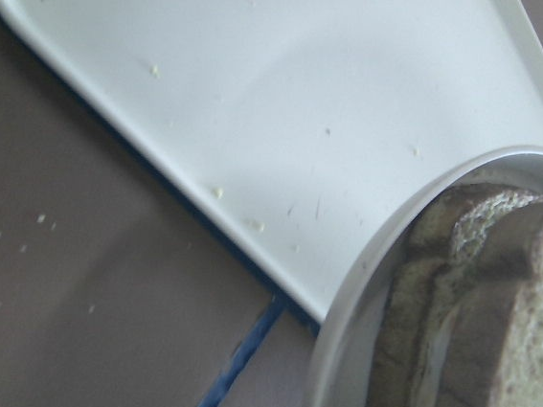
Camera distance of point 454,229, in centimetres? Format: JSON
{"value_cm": 15.4}
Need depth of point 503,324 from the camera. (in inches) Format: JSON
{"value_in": 5.3}
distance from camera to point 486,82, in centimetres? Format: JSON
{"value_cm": 32.5}
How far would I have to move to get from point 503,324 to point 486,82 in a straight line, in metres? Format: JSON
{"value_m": 0.244}
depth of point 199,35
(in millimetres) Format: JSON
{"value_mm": 208}
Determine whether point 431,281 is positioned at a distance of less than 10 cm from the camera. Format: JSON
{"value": false}
